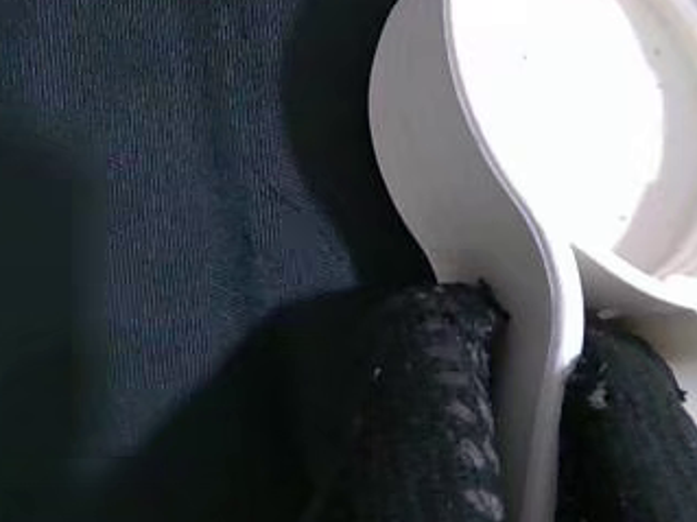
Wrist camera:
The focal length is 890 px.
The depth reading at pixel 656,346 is 9.6 cm.
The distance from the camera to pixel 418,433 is 6.5 cm.
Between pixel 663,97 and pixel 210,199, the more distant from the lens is pixel 663,97.
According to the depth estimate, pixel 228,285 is 11.2 cm from the camera.
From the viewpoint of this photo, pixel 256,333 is 11.2 cm away.
